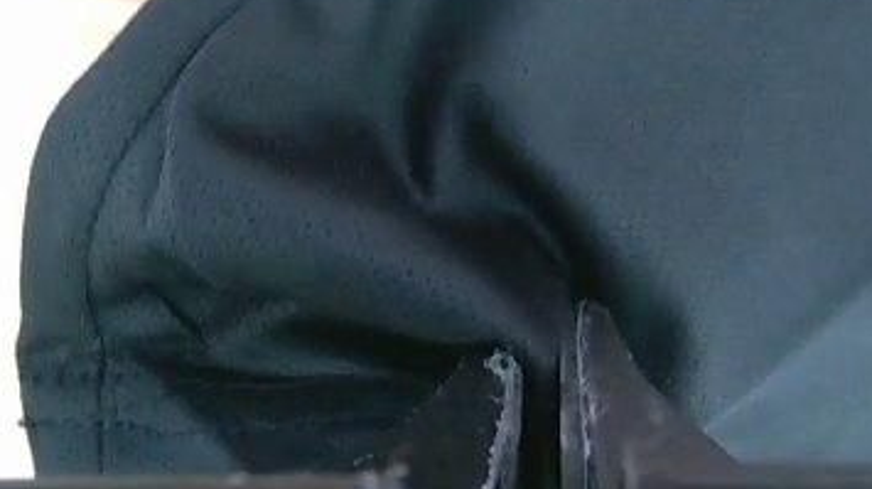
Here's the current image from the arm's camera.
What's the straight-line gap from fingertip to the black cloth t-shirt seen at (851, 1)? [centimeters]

approximately 6.8 cm

